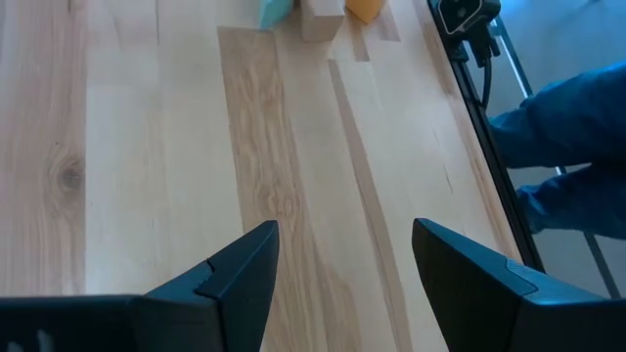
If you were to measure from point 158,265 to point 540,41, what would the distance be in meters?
2.05

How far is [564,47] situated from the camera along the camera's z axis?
5.370 ft

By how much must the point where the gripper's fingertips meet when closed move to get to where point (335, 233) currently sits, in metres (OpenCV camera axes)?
(0.004, 0.020, 0.120)

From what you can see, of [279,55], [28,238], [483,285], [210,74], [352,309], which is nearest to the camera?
[483,285]

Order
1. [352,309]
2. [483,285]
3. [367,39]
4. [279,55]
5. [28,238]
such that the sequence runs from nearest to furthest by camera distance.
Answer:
1. [483,285]
2. [28,238]
3. [352,309]
4. [279,55]
5. [367,39]

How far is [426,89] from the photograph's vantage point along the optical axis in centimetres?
30.9

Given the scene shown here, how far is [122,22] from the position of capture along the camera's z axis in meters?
0.23

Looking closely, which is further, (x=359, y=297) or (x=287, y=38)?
(x=287, y=38)

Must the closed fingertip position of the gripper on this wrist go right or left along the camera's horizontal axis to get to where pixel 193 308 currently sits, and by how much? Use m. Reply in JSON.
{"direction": "left", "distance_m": 0.030}

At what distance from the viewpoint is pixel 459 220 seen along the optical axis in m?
0.27

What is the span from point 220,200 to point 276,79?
11.0 centimetres

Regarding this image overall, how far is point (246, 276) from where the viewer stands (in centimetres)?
7.3

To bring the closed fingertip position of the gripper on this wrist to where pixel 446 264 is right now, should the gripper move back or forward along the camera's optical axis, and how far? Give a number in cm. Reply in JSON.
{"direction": "back", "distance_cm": 2.7}

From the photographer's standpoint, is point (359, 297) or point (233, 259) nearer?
point (233, 259)

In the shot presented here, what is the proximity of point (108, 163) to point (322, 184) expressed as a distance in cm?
14.1

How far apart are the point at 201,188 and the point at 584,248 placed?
157.8 centimetres

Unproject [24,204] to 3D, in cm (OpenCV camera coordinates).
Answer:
(-16.2, 1.4, 17.4)

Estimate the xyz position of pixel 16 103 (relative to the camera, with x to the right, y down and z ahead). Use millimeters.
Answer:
(-180, -46, 189)

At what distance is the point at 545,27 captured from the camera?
1655 millimetres

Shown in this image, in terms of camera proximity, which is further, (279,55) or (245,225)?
(279,55)

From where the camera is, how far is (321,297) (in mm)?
211

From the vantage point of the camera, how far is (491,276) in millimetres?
66

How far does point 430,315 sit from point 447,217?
0.264 ft

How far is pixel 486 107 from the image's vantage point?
325 mm

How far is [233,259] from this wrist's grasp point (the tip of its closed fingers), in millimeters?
46

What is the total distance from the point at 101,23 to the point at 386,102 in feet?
0.75

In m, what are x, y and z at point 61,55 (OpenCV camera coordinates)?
(-0.168, -0.082, 0.206)
